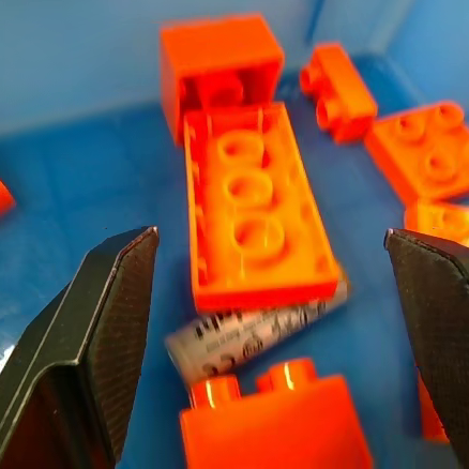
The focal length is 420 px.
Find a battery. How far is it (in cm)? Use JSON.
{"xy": [250, 332], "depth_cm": 10.8}
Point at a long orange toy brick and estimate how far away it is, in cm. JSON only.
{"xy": [256, 216], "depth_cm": 11.0}
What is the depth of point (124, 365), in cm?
7.5
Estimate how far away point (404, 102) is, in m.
0.159
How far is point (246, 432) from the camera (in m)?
0.084
